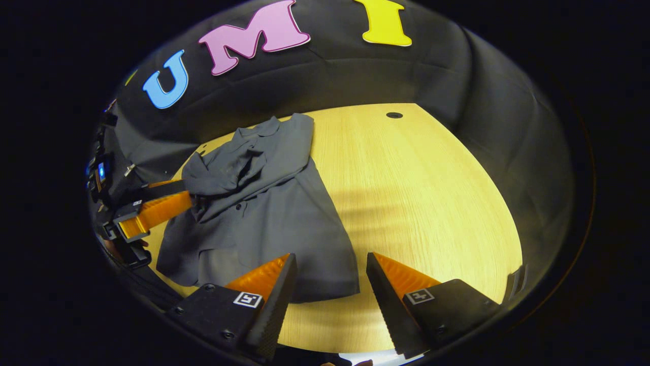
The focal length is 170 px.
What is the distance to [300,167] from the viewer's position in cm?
31.2

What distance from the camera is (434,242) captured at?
0.164 meters

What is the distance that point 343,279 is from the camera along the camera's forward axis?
159mm

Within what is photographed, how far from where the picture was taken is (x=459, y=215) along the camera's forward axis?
177mm

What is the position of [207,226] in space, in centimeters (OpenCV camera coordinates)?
(-24.2, 9.3, 26.1)

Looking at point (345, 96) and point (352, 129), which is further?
point (345, 96)

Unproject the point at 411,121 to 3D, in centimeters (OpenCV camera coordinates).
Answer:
(25.1, -21.7, 39.5)

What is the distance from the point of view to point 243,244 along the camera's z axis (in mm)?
219

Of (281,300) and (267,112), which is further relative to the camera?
(267,112)

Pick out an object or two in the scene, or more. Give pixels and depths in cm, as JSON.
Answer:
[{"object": "shirt", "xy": [264, 213], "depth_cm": 25.5}, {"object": "folded sleeve", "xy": [228, 168], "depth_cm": 27.8}]

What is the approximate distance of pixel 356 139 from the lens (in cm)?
37.3

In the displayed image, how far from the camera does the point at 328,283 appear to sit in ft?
0.519

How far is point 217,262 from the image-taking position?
7.81 inches

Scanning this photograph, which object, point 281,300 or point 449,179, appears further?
point 449,179

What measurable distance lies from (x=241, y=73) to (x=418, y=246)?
704 millimetres

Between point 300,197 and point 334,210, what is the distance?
0.213ft

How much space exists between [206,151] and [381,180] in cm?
79.2

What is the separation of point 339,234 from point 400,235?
0.263 feet
